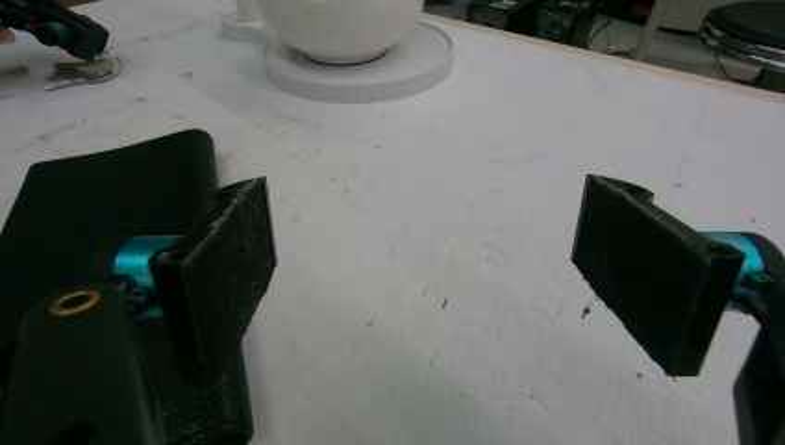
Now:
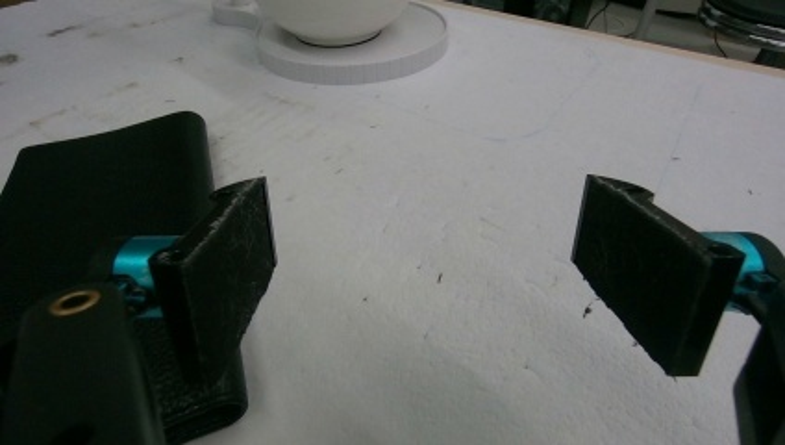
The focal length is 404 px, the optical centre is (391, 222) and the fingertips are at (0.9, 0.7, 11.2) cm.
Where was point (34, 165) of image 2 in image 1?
[43, 182]
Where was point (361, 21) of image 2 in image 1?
[369, 39]
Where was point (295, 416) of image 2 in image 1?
[300, 444]
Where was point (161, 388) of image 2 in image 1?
[169, 415]
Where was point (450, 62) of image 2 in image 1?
[456, 82]
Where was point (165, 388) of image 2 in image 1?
[172, 415]
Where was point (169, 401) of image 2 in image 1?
[176, 429]
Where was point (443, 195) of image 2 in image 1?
[448, 218]
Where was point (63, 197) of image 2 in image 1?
[72, 215]
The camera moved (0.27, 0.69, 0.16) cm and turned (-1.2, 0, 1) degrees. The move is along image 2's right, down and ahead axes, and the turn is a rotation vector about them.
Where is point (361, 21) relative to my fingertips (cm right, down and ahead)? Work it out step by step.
In image 1: (369, 39)
Lens distortion: small
Without the rotation = (369, 39) rotated by (1.2, 0, -1) degrees = (365, 29)
Parallax in y = 29 - 21 = 8 px, too small to triangulate
Depth by eye ≈ 29.8 cm
Right of the camera = (x - centre x) * depth / focal length = (361 - 391) * 29.8 / 404 = -2.2 cm
Down from the camera = (y - centre y) * depth / focal length = (21 - 222) * 29.8 / 404 = -14.8 cm
From the fingertips = (right, down, depth) - fingertips = (-2.2, -14.8, 29.8) - (0.9, 0.7, 11.2) = (-3.1, -15.5, 18.6) cm
Between the fingers? no
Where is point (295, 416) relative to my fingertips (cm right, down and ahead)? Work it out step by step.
In image 1: (300, 444)
Lens distortion: small
Without the rotation = (300, 444) rotated by (1.2, 0, -1) degrees = (305, 435)
Parallax in y = 435 - 416 = 19 px
Pixels from centre = 435 - 222 = 213 px
Depth = (focal length * move down - pixels from centre * move ahead) / parallax = (404 * 0.69 - 213 * 0.16) / 19 = (278.76 - 34.08) / 19 = 244.68 / 19 = 12.9 cm
Right of the camera = (x - centre x) * depth / focal length = (295 - 391) * 12.9 / 404 = -3.1 cm
Down from the camera = (y - centre y) * depth / focal length = (416 - 222) * 12.9 / 404 = 6.2 cm
From the fingertips = (right, down, depth) - fingertips = (-3.1, 6.2, 12.9) - (0.9, 0.7, 11.2) = (-4.0, 5.5, 1.7) cm
Between the fingers? no
